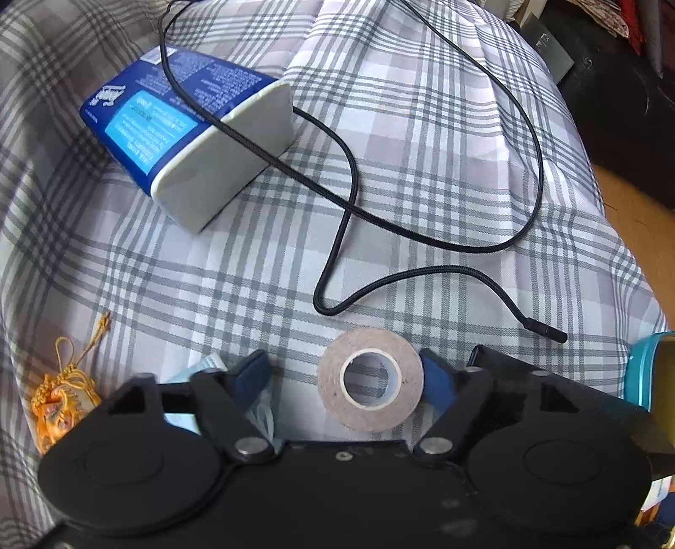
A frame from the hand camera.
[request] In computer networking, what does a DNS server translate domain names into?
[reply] IP addresses
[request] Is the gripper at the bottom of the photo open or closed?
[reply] Open, with its fingers apart
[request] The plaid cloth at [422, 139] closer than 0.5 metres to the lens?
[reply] Yes.
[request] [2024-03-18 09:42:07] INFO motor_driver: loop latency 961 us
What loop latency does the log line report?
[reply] 961 us
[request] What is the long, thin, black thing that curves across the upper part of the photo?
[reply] It is a black cord with a stiff tip at one end.
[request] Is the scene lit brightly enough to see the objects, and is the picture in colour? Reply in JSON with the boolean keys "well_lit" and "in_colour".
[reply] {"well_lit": true, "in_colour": true}
